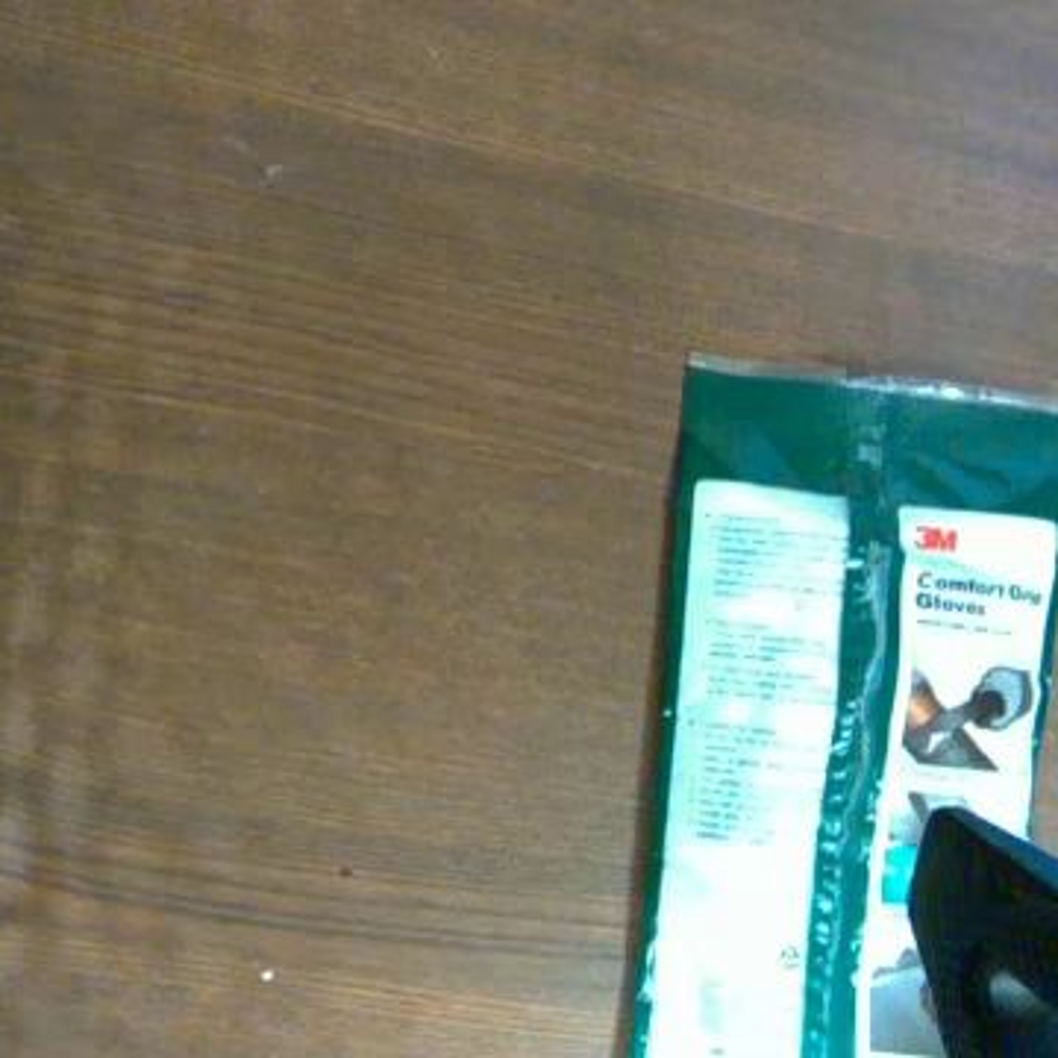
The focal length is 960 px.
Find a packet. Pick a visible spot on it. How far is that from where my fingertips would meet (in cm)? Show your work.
Where the fingertips would meet: pixel (439, 868), depth ≈ 9.5 cm
Packet: pixel (874, 489), depth ≈ 32.7 cm
Forward = object depth − fingertip depth = 32.7 − 9.5 = 23.2 cm
Right of the fingertips ≈ 14.7 cm
Down from the fingertips ≈ -4.8 cm
Straight-line distance = √(forward² + right² + down²) = √(23.2² + 14.7² + (-4.8)²) = 27.9 cm
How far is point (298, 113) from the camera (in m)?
0.324
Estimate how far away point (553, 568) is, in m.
0.325
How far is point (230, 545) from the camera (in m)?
0.315
